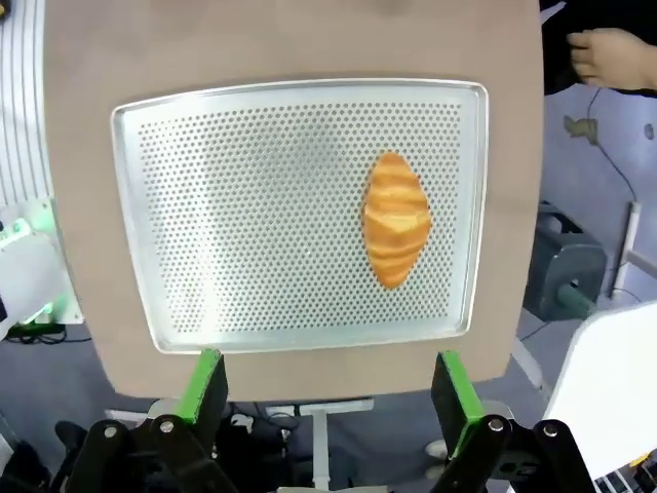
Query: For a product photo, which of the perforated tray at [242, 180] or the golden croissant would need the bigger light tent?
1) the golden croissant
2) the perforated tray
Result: 2) the perforated tray
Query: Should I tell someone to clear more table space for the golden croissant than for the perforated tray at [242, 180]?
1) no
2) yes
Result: 1) no
